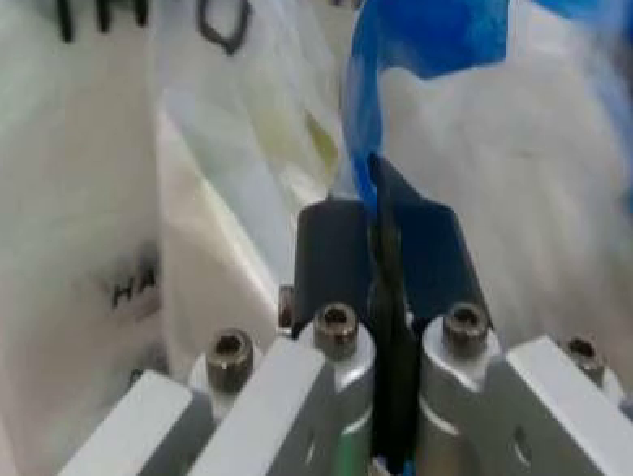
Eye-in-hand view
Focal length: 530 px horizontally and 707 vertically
Estimate how far from the lens the spot at pixel <320, 275> is. Reply in plain English.

The distance between the lens and the spot at pixel <320, 275> is 4 inches.

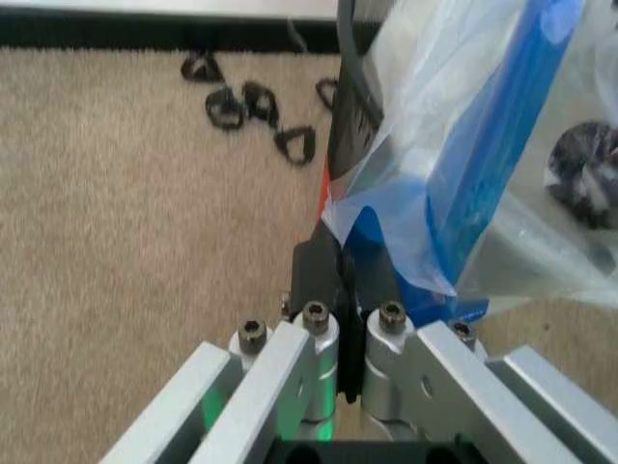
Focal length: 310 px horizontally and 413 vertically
Estimate how far from the lens the spot at pixel <226, 105> is. Reply in plain English.

The distance between the lens and the spot at pixel <226, 105> is 19 inches.

